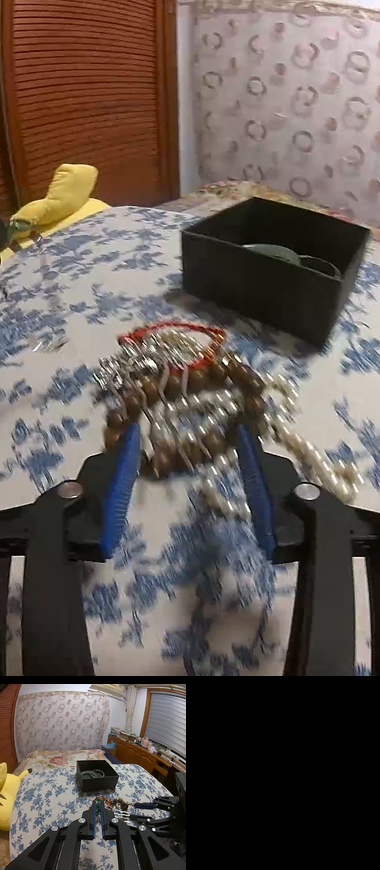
### Which is nearer to us in this shot, point (x=138, y=770) or the wooden dresser near (x=141, y=755)?
point (x=138, y=770)

### From the camera's point of view, is point (x=107, y=828) or point (x=98, y=832) farther away?
point (x=98, y=832)

### Camera distance of point (x=100, y=724), in m? Number only.
1.95

### What distance is point (x=141, y=766) from the camera at, in m? Number only.
1.43

### Estimate how far from the lens point (x=136, y=750) is. Report lengths in m. Number only.
1.49

### Find the depth of point (x=116, y=741). Report lengths in m. Number only.
1.97

### dist the wooden dresser near (x=141, y=755) to point (x=138, y=770), in m? Number only.
1.17

